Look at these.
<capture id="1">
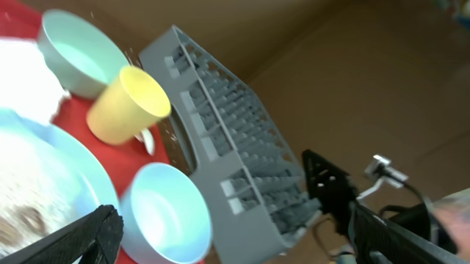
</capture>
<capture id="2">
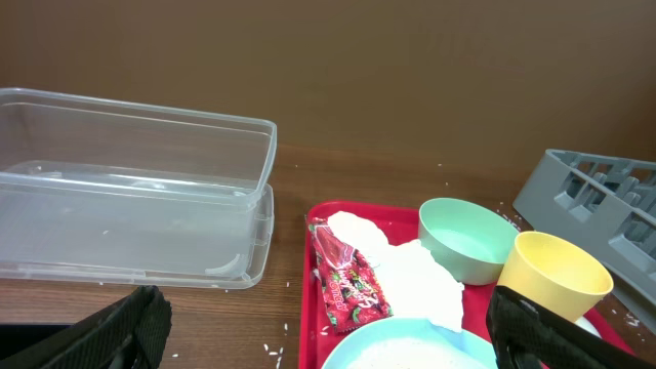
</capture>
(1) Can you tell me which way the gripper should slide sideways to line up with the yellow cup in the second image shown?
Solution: right
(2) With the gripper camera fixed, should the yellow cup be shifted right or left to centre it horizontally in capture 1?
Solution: right
